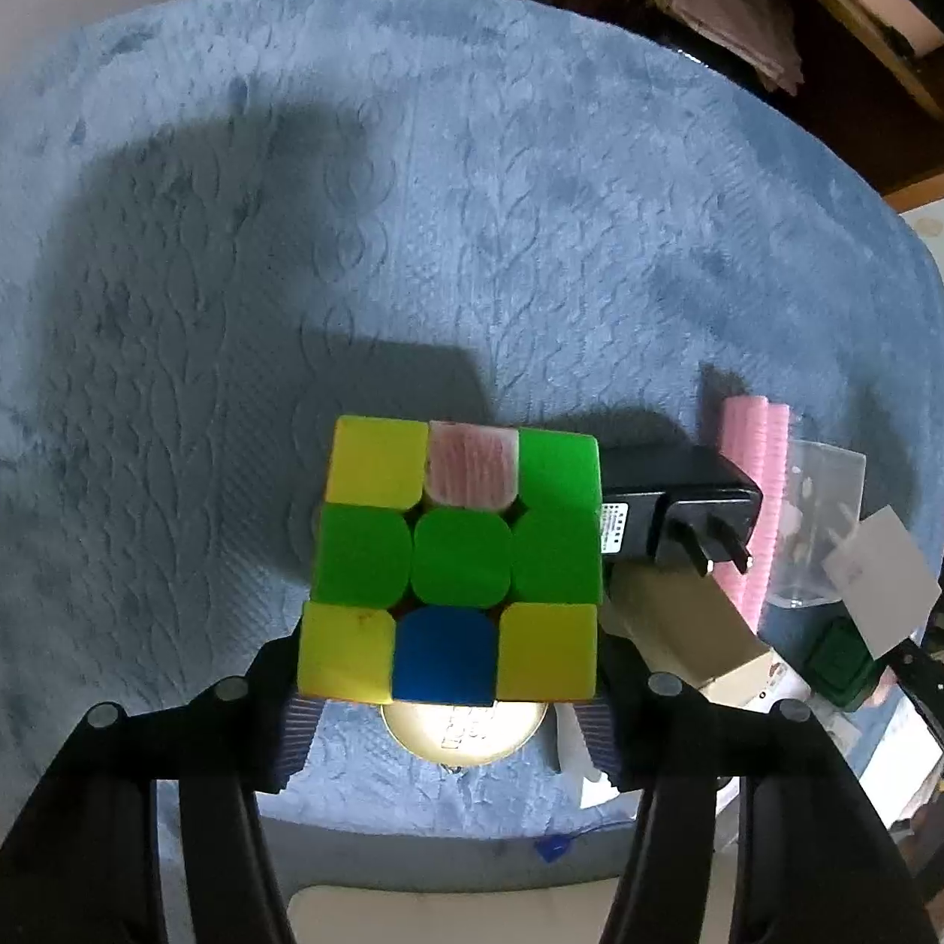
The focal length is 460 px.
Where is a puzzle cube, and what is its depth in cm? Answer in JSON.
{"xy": [454, 559], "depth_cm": 8.1}
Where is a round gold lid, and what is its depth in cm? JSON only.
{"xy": [464, 733], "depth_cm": 12.7}
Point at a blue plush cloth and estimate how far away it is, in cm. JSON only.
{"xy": [366, 240], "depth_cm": 12.4}
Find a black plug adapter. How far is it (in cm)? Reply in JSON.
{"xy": [671, 515], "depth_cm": 10.7}
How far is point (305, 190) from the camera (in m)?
0.120
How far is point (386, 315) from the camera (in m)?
0.127
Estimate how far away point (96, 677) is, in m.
0.127
